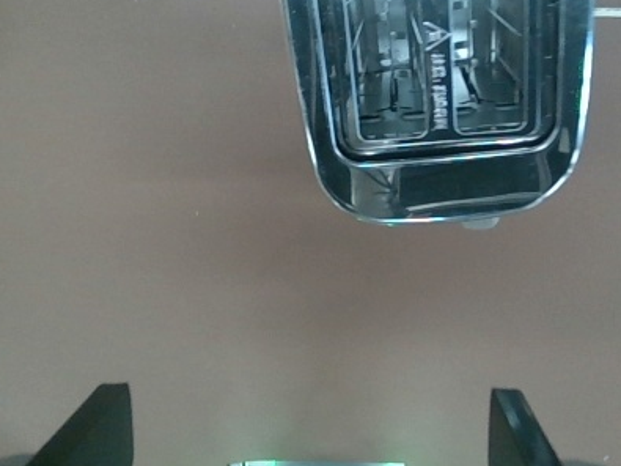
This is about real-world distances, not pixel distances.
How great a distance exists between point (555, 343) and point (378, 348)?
0.572 feet

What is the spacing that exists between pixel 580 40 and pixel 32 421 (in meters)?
0.684

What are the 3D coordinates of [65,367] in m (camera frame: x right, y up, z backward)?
(-0.256, -0.140, -0.672)

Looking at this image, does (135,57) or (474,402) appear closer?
(135,57)

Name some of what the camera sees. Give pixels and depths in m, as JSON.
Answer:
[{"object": "toaster", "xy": [422, 3], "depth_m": 0.288}]

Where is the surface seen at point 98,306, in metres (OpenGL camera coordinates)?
(-0.210, -0.071, -0.628)

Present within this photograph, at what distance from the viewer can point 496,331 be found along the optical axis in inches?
23.24

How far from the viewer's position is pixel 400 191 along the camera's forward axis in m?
0.333

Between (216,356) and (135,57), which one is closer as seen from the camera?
(135,57)

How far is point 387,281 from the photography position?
0.577 m

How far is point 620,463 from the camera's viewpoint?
0.654m

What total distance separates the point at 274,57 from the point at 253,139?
0.243ft

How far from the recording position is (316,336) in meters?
0.617

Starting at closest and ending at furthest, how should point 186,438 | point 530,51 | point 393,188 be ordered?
point 530,51, point 393,188, point 186,438

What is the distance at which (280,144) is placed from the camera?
524 millimetres

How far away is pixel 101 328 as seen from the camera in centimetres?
64.1

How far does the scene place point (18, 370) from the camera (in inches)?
26.80

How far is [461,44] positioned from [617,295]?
36.8 cm
